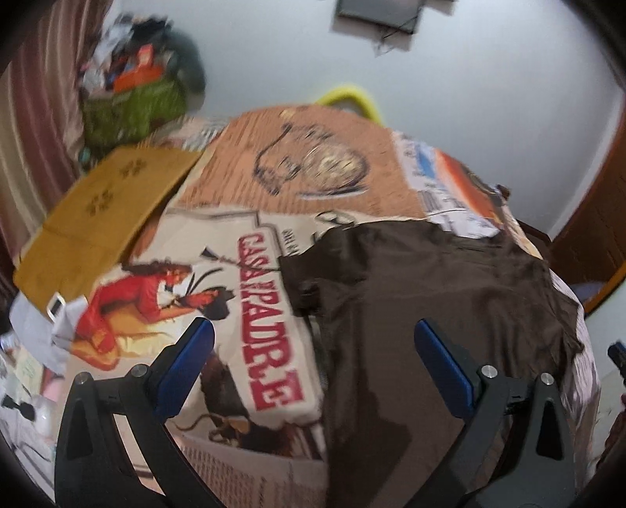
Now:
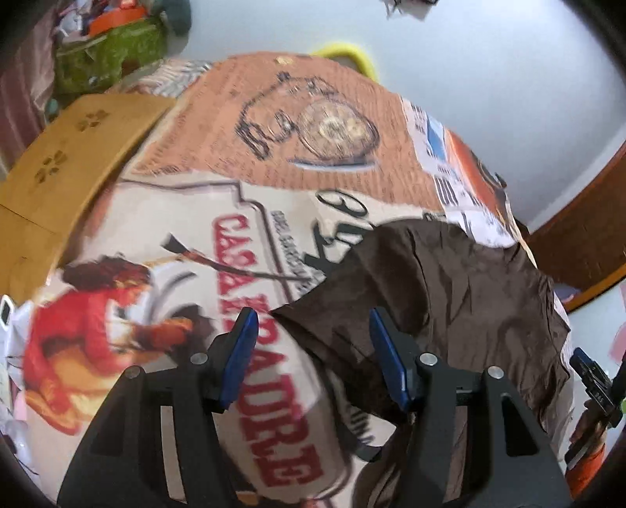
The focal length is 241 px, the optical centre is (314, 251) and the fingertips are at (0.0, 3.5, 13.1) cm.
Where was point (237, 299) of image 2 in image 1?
[253, 283]
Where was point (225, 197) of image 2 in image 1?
[246, 222]
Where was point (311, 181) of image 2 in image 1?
[313, 207]
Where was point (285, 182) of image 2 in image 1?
[292, 209]
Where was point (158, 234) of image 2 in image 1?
[197, 246]
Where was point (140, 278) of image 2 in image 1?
[183, 270]
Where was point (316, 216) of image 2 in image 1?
[315, 230]
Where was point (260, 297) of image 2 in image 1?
[270, 282]
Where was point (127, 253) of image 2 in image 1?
[174, 256]
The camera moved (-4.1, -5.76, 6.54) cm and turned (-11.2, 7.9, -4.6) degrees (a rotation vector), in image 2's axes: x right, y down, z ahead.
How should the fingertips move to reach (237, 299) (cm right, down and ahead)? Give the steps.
Same point in image 1: (253, 283)
Lens distortion: small
Without the rotation = (253, 283) rotated by (11.2, -7.9, 4.6) degrees = (216, 229)
Shift in y = 229 − 299 = -70 px
Pixels from centre = 229 − 251 = -22 px
Depth = (focal length × move down − pixels from centre × move ahead) ÷ shift = (241 × (-5.76) − (-22) × 6.54) ÷ (-70) = (-1388.16 − (-143.88)) ÷ (-70) = -1244.28 ÷ (-70) = 17.8 cm
Right of the camera ≈ -6.0 cm
Down from the camera ≈ 3.8 cm
Offset = (right, down, depth) − fingertips = (-6.0, 3.8, 17.8) − (0.0, 3.5, 13.1) = (-6.0, 0.3, 4.7) cm
Between the fingers? no
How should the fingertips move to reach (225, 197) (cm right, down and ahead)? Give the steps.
Same point in image 1: (246, 222)
Lens distortion: too large to triangulate
Estimated depth ≈ 25.2 cm
Right of the camera ≈ -10.0 cm
Down from the camera ≈ -6.0 cm
Offset = (right, down, depth) − fingertips = (-10.0, -6.0, 25.2) − (0.0, 3.5, 13.1) = (-10.0, -9.5, 12.1) cm
Between the fingers? no
